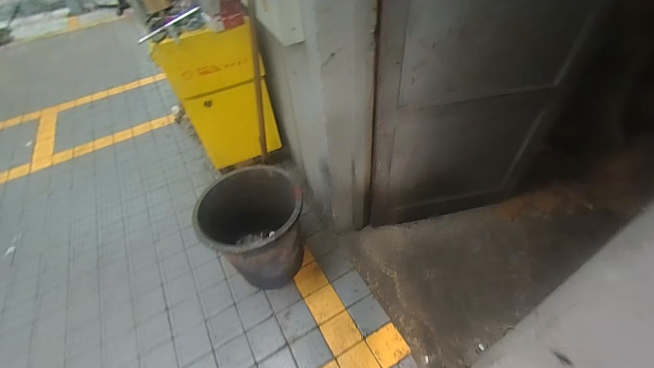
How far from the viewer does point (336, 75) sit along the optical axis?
1.057 meters

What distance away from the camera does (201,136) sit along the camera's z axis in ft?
5.875

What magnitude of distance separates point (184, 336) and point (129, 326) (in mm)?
290

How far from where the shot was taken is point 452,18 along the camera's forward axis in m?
0.977

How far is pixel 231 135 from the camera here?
192.0cm

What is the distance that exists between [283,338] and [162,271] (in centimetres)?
79.1

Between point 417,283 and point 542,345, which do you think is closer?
point 542,345

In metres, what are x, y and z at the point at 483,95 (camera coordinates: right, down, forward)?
(0.638, -0.361, 1.248)

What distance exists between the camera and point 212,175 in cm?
217.2

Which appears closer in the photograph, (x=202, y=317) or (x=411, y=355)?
(x=411, y=355)

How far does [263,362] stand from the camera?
133.7 centimetres

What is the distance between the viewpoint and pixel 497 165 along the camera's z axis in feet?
5.371

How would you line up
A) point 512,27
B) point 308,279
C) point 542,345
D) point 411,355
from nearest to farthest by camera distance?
point 542,345 → point 512,27 → point 411,355 → point 308,279

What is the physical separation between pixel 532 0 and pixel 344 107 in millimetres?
707

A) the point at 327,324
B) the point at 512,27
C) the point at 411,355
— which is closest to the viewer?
the point at 512,27

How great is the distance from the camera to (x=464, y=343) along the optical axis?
4.214 ft

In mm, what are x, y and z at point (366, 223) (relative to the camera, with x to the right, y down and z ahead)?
(217, 219, 1706)

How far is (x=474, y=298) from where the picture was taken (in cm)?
140.7

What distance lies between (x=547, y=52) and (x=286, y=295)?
4.924 feet

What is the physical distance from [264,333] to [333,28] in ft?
4.250

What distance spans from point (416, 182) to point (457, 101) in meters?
0.473

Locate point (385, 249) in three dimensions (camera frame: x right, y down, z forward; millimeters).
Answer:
(313, 346, 1631)

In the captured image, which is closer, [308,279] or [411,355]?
[411,355]
